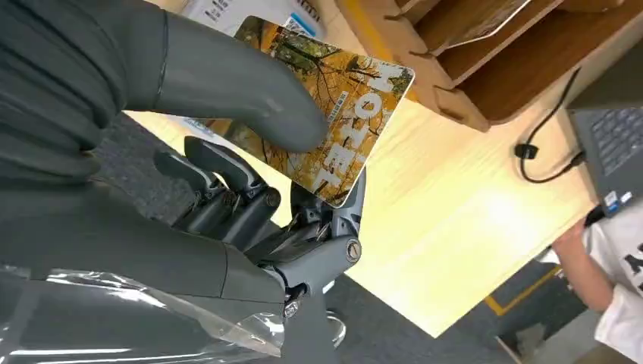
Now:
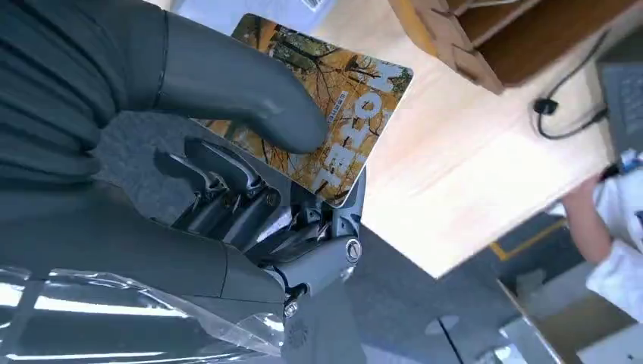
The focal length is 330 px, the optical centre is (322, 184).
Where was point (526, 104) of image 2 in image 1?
[508, 149]
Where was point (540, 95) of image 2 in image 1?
[519, 141]
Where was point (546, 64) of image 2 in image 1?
[528, 99]
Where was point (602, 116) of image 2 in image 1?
[580, 159]
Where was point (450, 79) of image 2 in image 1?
[434, 126]
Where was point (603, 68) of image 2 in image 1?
[575, 114]
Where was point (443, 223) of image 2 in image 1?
[437, 275]
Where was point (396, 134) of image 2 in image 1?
[383, 183]
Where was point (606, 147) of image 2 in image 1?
[588, 191]
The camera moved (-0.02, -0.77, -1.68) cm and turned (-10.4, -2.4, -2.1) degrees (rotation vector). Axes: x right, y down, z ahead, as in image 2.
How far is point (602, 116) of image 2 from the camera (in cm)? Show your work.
In image 1: (580, 159)
Lens distortion: small
With the camera's turn undone = (580, 159) rotated by (10.4, 2.4, 2.1) degrees = (613, 106)
Shift in x = 613 - 602 = 11 px
Pixels from centre = 613 - 322 = 291 px
Depth = (focal length * move right - pixels from centre * move ahead) / shift = (330 * (-0.02) - 291 * (-1.68)) / 11 = (-6.6 - (-488.88)) / 11 = 482.28 / 11 = 43.8 cm
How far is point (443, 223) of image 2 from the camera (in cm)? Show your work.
In image 1: (437, 275)
Lens distortion: small
With the camera's turn undone = (437, 275) rotated by (10.4, 2.4, 2.1) degrees = (446, 218)
Shift in y = 218 - 223 = -5 px, too small to triangulate
Depth: about 51.6 cm
